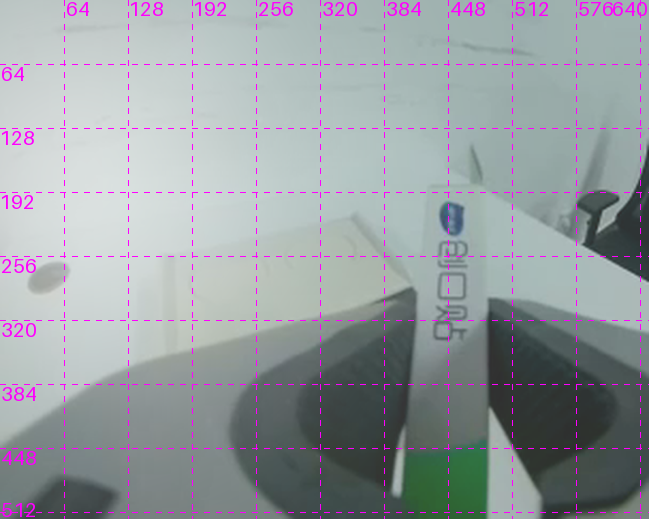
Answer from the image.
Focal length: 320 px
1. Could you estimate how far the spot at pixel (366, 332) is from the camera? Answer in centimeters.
8.7
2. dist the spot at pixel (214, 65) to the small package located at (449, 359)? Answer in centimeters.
48.7
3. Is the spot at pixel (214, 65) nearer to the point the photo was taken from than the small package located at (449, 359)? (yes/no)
no
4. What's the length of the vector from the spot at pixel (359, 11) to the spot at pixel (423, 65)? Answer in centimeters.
16.8
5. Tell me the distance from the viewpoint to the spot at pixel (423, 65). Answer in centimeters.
51.1
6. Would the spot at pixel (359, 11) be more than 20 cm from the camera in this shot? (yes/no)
yes
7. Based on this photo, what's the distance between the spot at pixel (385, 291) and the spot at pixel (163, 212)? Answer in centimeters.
39.8
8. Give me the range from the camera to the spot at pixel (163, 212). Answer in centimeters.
53.1
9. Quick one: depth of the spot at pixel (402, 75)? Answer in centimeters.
51.5
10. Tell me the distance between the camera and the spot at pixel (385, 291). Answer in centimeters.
30.0
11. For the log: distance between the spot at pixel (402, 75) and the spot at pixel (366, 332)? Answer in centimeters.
56.6
